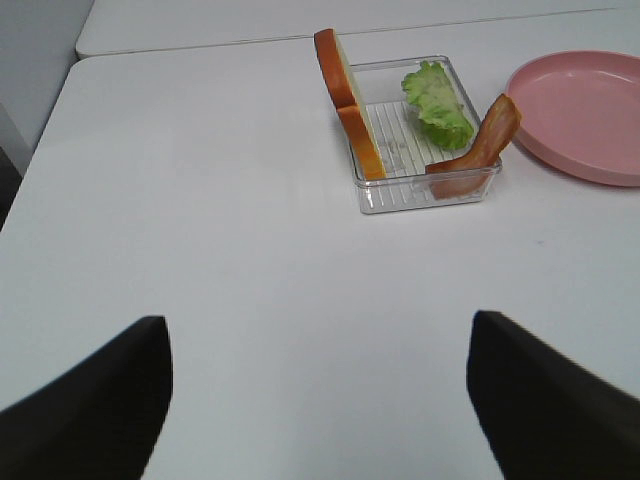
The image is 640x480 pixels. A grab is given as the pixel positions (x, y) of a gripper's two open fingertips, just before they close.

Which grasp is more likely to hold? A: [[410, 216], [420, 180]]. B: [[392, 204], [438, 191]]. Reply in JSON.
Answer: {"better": "A", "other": "too_narrow"}

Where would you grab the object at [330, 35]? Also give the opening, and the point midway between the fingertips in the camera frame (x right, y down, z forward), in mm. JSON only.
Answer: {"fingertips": [[419, 208], [443, 153]], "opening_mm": 81, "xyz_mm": [110, -37, 478]}

